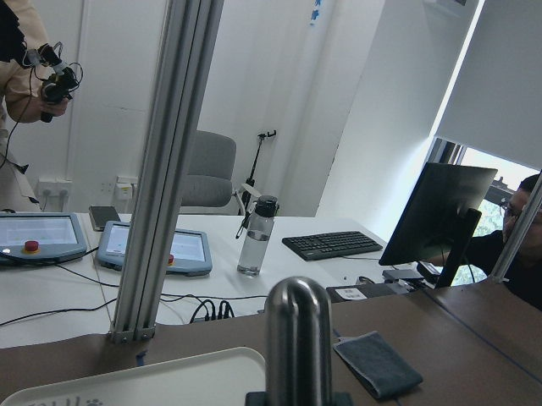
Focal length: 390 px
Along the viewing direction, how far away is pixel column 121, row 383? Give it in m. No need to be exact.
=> 0.56
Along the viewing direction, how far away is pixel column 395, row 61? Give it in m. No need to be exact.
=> 2.34
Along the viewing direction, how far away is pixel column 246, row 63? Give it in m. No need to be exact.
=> 2.60
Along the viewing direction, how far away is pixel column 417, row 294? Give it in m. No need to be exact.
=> 1.09
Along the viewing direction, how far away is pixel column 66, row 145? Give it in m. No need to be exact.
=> 2.27
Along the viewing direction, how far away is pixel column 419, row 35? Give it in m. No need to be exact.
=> 2.35
